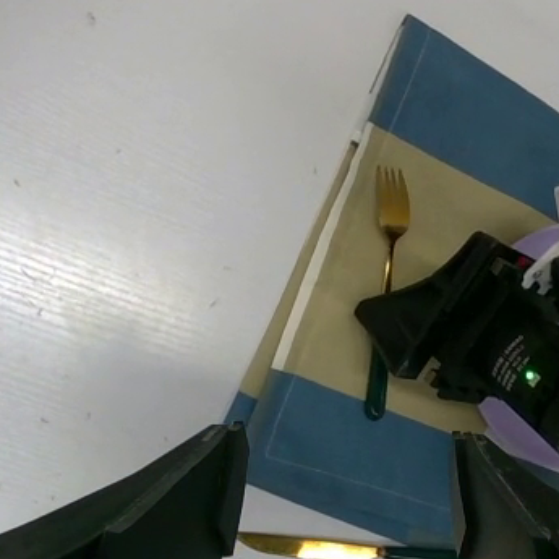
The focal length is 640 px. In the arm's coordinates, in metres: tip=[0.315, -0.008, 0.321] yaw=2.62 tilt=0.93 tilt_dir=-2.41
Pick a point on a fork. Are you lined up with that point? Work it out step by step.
Fork: at (392, 195)
Going straight down, the gripper lands at: (192, 387)
Gap right in the image ≈ 0.142 m
Gap up in the image ≈ 0.142 m
Image right, in the arm's axes = (cos(yaw), sin(yaw)) = (cos(2.62), sin(2.62)) = (-0.867, 0.498)
Image up, in the arm's axes = (-sin(yaw), cos(yaw)) = (-0.498, -0.867)
Move = gap right * image right + gap up * image up = 0.142 * (-0.867, 0.498) + 0.142 * (-0.498, -0.867) = (-0.194, -0.052) m
New position = tip + move = (0.315, -0.008) + (-0.194, -0.052) = (0.121, -0.060) m
Distance to move = sqrt((-0.194)^2 + (-0.052)^2) = 0.201 m
Lined up (within 0.02 m)? 0.201 >= 0.02, so no
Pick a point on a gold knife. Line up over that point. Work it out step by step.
Gold knife: at (349, 553)
Going straight down, the gripper lands at: (192, 387)
Gap right in the image ≈ 0.116 m
Gap up in the image ≈ -0.128 m
Image right, in the arm's axes = (cos(yaw), sin(yaw)) = (cos(2.62), sin(2.62)) = (-0.867, 0.498)
Image up, in the arm's axes = (-sin(yaw), cos(yaw)) = (-0.498, -0.867)
Move = gap right * image right + gap up * image up = 0.116 * (-0.867, 0.498) + (-0.128) * (-0.498, -0.867) = (-0.037, 0.169) m
New position = tip + move = (0.315, -0.008) + (-0.037, 0.169) = (0.278, 0.161) m
Distance to move = sqrt((-0.037)^2 + 0.169^2) = 0.173 m
Lined up before moving (within 0.02 m)? 0.173 >= 0.02, so no
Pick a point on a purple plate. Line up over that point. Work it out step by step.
Purple plate: at (519, 439)
Going straight down, the gripper lands at: (192, 387)
Gap right in the image ≈ 0.250 m
Gap up in the image ≈ -0.043 m
Image right, in the arm's axes = (cos(yaw), sin(yaw)) = (cos(2.62), sin(2.62)) = (-0.867, 0.498)
Image up, in the arm's axes = (-sin(yaw), cos(yaw)) = (-0.498, -0.867)
Move = gap right * image right + gap up * image up = 0.250 * (-0.867, 0.498) + (-0.043) * (-0.498, -0.867) = (-0.195, 0.162) m
New position = tip + move = (0.315, -0.008) + (-0.195, 0.162) = (0.120, 0.154) m
Distance to move = sqrt((-0.195)^2 + 0.162^2) = 0.254 m
Lined up before moving (within 0.02 m)? 0.254 >= 0.02, so no
